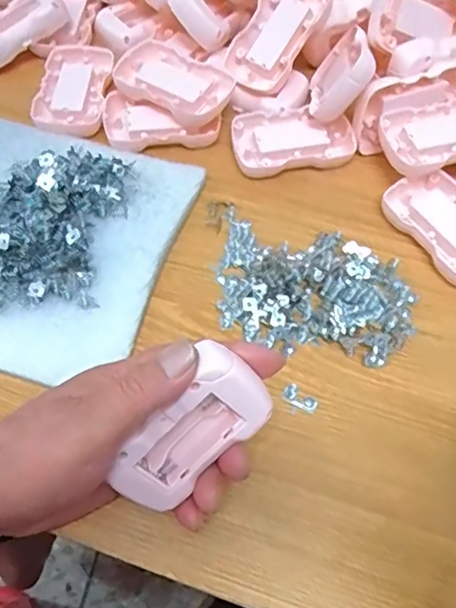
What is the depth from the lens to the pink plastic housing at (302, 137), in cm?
41.2
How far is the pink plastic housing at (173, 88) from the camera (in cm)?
42.3
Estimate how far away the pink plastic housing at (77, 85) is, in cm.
44.1
